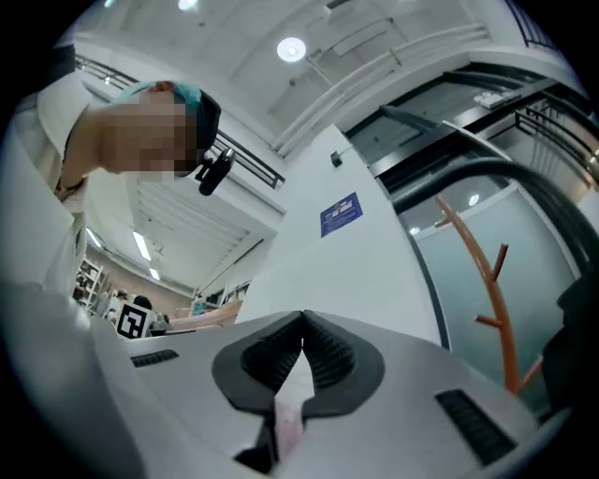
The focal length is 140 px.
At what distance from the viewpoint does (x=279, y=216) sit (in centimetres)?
164.4

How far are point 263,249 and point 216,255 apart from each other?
5.276 feet

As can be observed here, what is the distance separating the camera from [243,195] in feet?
4.508

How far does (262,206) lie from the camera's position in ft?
4.954

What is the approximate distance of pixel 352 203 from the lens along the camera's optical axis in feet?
2.746

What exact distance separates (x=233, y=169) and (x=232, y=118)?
251.8 cm

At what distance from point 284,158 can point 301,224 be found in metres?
2.606

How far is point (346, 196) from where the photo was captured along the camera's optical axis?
90.7 centimetres

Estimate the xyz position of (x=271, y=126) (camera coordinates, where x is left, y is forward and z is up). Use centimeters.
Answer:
(80.0, 291.3, 288.6)

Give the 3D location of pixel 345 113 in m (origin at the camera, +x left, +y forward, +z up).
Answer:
(-0.786, 2.052, 2.412)

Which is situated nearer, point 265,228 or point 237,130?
point 265,228

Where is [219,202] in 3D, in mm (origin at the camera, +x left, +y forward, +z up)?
(801, 1200, 376)

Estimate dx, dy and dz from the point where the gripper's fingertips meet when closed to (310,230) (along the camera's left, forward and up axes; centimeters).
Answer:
(-5.5, 94.7, 13.9)

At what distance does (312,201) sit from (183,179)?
1186mm

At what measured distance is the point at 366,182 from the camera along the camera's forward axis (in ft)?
2.719

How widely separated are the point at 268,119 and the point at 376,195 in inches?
152.38

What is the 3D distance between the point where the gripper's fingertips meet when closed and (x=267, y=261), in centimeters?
133.8

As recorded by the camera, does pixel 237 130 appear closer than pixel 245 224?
No

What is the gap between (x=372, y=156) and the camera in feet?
5.327

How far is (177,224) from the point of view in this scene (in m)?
1.827

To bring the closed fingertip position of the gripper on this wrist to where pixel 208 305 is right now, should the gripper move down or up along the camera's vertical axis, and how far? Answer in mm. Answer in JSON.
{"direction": "down", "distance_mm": 212}

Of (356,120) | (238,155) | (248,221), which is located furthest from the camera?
(356,120)

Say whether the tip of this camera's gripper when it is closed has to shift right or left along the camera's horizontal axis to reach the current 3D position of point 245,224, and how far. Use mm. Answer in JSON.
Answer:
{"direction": "left", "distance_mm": 619}

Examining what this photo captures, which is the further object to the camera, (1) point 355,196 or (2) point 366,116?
(2) point 366,116

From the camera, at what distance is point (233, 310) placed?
1.363 feet

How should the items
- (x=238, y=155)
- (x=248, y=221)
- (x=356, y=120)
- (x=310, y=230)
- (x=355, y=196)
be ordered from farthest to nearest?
(x=356, y=120)
(x=238, y=155)
(x=248, y=221)
(x=310, y=230)
(x=355, y=196)

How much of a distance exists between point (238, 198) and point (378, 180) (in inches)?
52.88
